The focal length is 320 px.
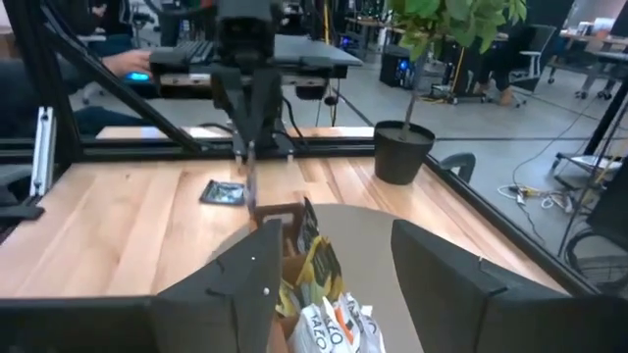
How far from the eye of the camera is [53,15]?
1.663 ft

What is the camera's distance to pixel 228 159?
0.666m

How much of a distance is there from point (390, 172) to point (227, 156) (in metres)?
0.334

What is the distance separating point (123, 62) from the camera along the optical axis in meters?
0.870

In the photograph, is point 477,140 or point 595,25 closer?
point 477,140

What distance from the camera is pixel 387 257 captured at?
454 millimetres

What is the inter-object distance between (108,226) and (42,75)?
0.931 ft

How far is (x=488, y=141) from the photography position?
325.2 cm

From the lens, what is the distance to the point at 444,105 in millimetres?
4297

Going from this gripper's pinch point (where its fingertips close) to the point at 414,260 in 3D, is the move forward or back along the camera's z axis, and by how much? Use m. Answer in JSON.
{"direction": "back", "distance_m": 0.020}

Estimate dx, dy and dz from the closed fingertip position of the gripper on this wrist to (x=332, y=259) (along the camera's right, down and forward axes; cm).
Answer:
(1.0, 6.1, 20.6)

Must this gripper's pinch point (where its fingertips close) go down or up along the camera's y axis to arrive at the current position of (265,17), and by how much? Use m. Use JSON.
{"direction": "up", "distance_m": 0.163}

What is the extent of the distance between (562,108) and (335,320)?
579.3cm

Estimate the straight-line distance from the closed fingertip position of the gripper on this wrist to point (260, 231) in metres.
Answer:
0.030

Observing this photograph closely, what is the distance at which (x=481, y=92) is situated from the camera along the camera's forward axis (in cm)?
456.1

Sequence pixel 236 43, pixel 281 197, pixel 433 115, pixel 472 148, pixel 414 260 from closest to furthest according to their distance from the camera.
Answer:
pixel 414 260
pixel 236 43
pixel 281 197
pixel 472 148
pixel 433 115

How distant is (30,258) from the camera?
15.51 inches

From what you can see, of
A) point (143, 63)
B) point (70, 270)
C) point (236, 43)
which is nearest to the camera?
point (236, 43)

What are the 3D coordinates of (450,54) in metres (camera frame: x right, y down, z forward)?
(1.940, -1.727, 4.417)

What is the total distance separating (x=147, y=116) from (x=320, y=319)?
0.518 metres

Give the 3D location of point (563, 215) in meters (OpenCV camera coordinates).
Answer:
(1.715, 0.250, 2.150)

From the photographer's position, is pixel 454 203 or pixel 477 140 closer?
pixel 454 203

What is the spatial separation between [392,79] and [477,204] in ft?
15.306

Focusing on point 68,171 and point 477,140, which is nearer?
point 68,171

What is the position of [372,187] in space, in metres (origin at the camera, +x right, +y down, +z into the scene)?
(0.118, 0.018, 0.619)

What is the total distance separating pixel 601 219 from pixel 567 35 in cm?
415.1

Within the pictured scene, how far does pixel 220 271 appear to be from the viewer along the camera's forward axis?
0.068m
